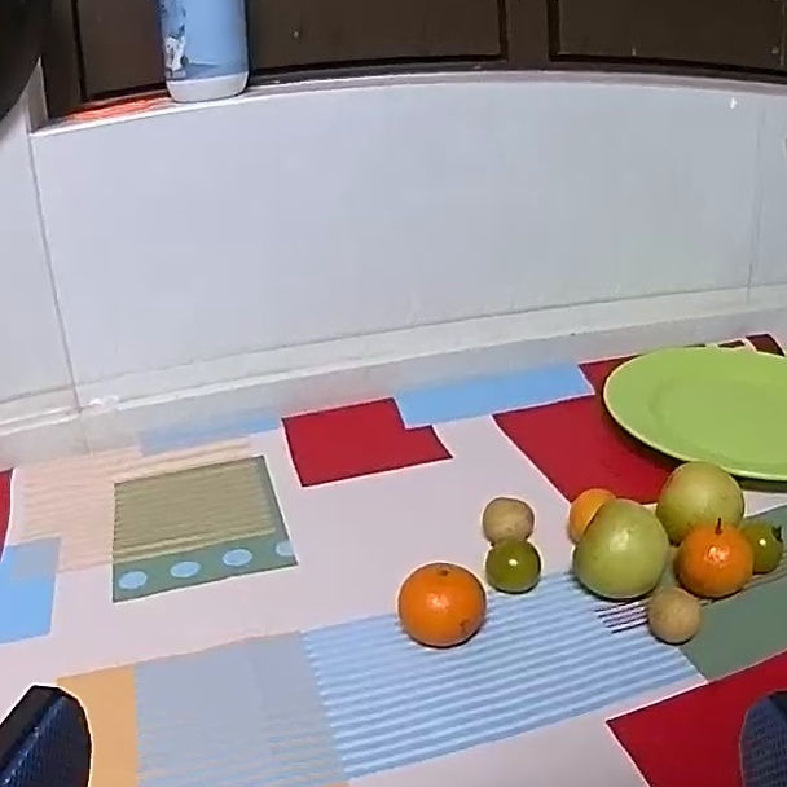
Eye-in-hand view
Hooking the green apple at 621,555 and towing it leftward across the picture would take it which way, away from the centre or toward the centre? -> toward the centre
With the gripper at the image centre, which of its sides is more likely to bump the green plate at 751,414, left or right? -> right
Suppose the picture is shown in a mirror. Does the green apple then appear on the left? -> yes
